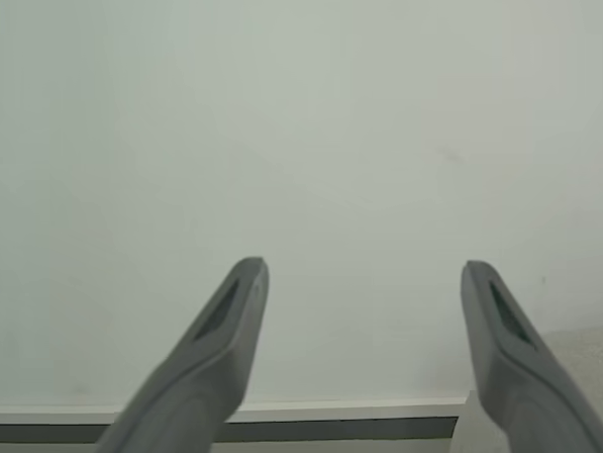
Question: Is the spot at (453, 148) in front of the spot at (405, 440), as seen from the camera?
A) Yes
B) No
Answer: A

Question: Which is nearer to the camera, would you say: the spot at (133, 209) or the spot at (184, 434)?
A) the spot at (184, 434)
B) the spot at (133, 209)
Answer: A

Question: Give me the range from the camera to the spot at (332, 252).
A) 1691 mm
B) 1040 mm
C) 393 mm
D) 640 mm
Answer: D

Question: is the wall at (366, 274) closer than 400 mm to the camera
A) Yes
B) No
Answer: B

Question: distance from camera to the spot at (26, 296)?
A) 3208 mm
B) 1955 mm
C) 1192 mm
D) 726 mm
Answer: D

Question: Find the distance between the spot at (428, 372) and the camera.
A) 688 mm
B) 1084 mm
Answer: A

